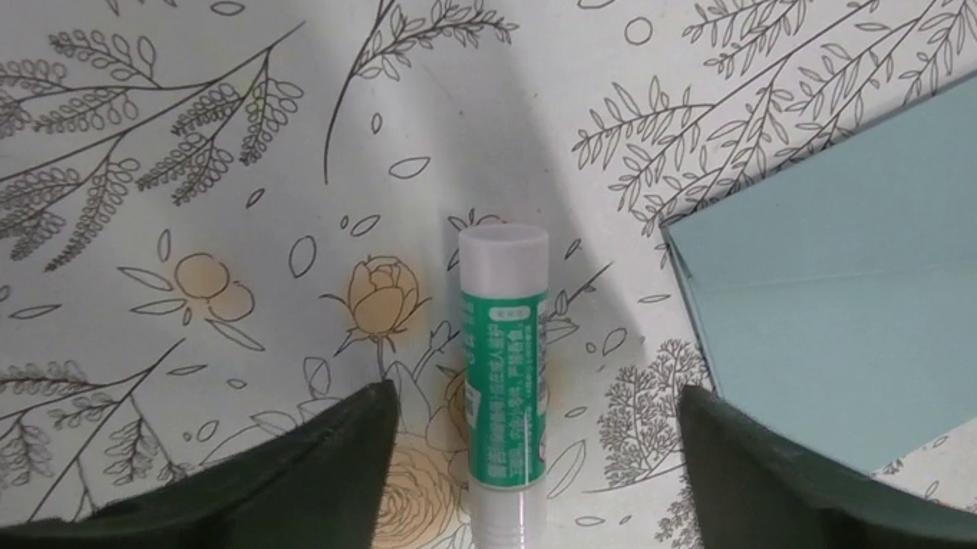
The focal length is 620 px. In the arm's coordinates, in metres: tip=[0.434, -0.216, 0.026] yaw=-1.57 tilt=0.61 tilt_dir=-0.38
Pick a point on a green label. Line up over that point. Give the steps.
Green label: pixel (501, 321)
Where the gripper would land: (531, 395)
Error right in the image: about -0.009 m
Error up in the image: about 0.022 m
Image right, in the arm's axes = (cos(yaw), sin(yaw)) = (cos(-1.57), sin(-1.57)) = (0.001, -1.000)
Image up, in the arm's axes = (-sin(yaw), cos(yaw)) = (1.000, 0.001)
Move = error right * image right + error up * image up = -0.009 * (0.001, -1.000) + 0.022 * (1.000, 0.001) = (0.022, 0.009) m
Target = tip + move = (0.434, -0.216) + (0.022, 0.009) = (0.456, -0.207) m
Distance to move = sqrt(0.022^2 + 0.009^2) = 0.024 m
Lined up to begin with (within 0.02 m)? 0.024 >= 0.02, so no
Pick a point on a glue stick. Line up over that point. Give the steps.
Glue stick: pixel (501, 247)
Where the gripper would land: (531, 395)
Error right in the image: about -0.009 m
Error up in the image: about 0.038 m
Image right, in the arm's axes = (cos(yaw), sin(yaw)) = (cos(-1.57), sin(-1.57)) = (0.001, -1.000)
Image up, in the arm's axes = (-sin(yaw), cos(yaw)) = (1.000, 0.001)
Move = error right * image right + error up * image up = -0.009 * (0.001, -1.000) + 0.038 * (1.000, 0.001) = (0.038, 0.009) m
Target = tip + move = (0.434, -0.216) + (0.038, 0.009) = (0.472, -0.207) m
Distance to move = sqrt(0.038^2 + 0.009^2) = 0.039 m
Lined up to begin with (within 0.02 m)? 0.039 >= 0.02, so no
